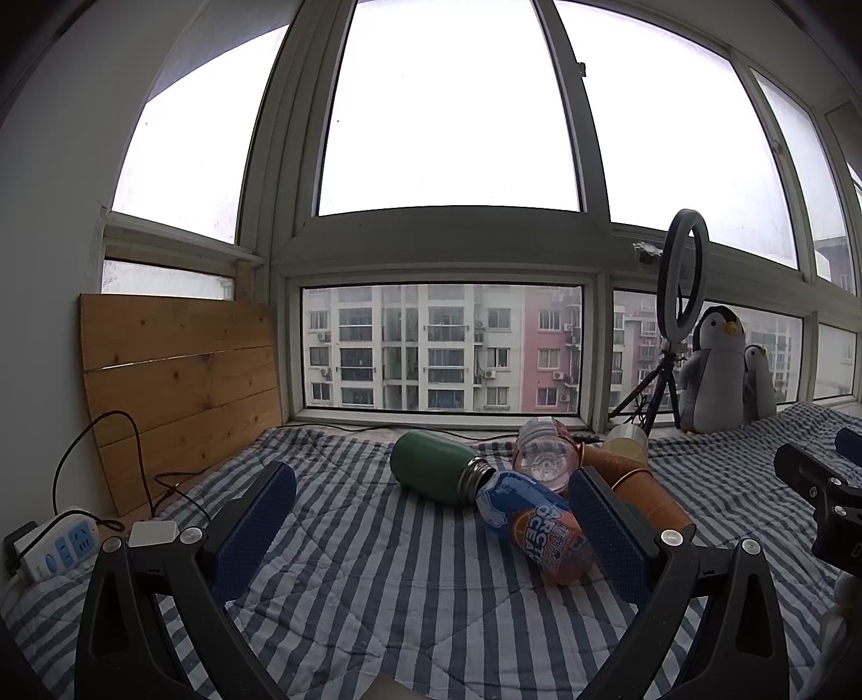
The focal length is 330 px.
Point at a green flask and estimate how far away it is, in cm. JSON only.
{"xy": [437, 474], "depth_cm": 36.9}
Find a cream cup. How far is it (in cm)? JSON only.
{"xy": [628, 445], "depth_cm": 36.5}
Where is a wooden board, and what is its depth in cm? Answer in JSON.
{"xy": [178, 372], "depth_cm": 39.5}
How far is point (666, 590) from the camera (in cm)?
4.4
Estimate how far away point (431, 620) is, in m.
0.19
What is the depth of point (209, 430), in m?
0.46
